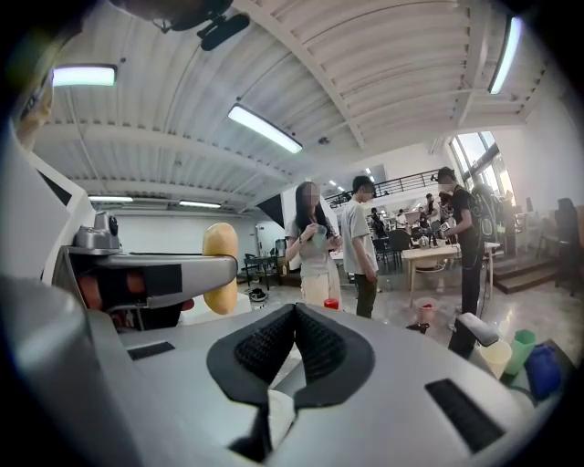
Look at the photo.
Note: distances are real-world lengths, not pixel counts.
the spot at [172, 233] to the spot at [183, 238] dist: 0.43 m
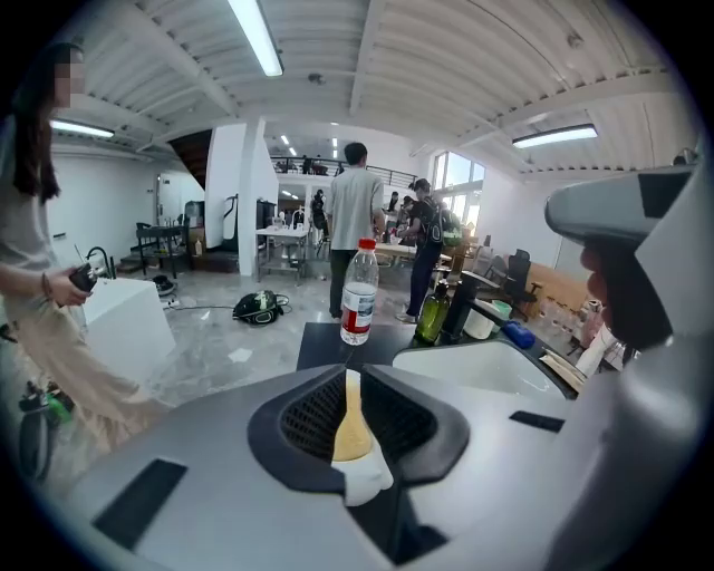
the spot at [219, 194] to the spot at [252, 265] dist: 1.69 m
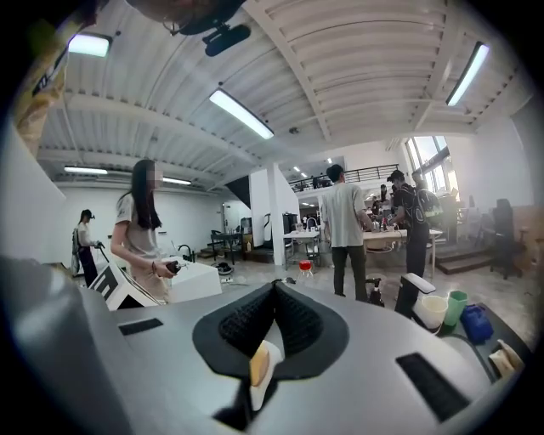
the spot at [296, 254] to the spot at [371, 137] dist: 3.47 m
